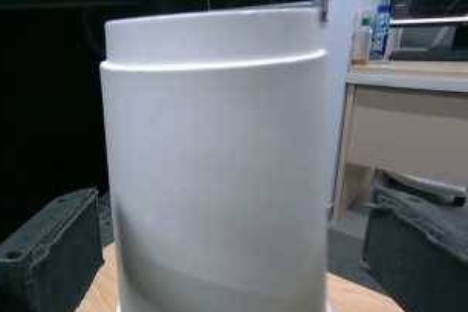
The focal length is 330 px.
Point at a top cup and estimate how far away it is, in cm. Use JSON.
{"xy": [217, 184], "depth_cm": 8.8}
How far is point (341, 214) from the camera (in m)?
1.71
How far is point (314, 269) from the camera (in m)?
0.11
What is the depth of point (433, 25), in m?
1.44
